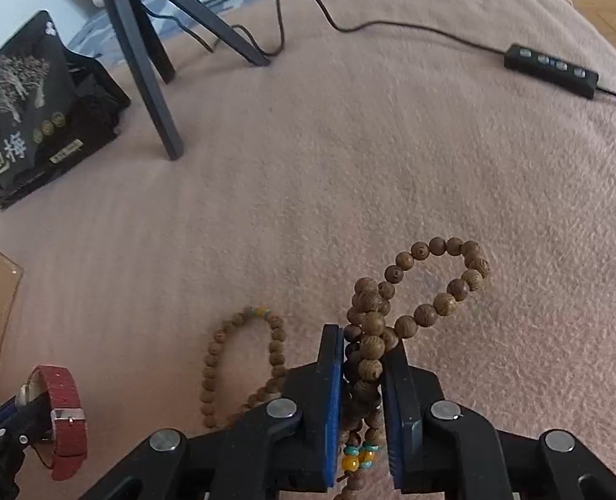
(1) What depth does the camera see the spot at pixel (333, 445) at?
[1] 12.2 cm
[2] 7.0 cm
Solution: 2
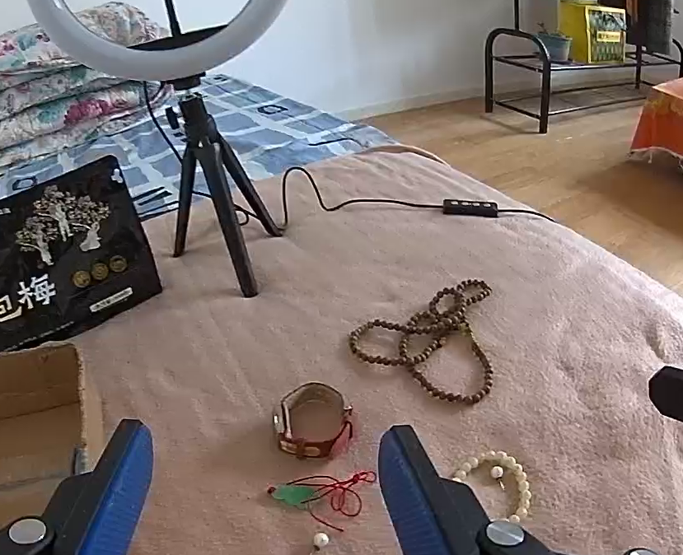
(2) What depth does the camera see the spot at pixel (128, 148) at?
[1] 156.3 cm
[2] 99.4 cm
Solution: 2
